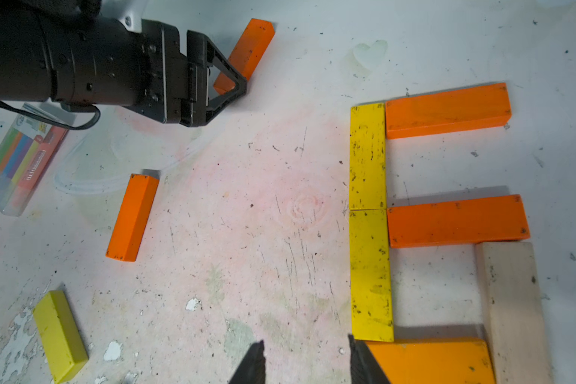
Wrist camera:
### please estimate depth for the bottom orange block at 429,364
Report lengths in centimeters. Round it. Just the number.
17

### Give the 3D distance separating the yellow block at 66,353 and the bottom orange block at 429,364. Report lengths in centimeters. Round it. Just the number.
34

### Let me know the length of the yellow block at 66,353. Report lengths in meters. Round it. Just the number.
0.09

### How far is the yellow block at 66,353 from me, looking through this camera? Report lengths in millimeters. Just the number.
258

